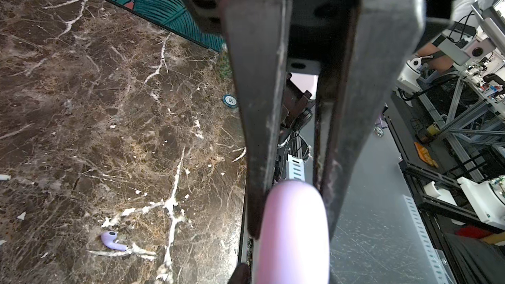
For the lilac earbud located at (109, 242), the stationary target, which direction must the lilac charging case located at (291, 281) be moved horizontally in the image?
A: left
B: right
A
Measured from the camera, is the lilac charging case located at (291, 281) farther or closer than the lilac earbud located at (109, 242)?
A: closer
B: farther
A
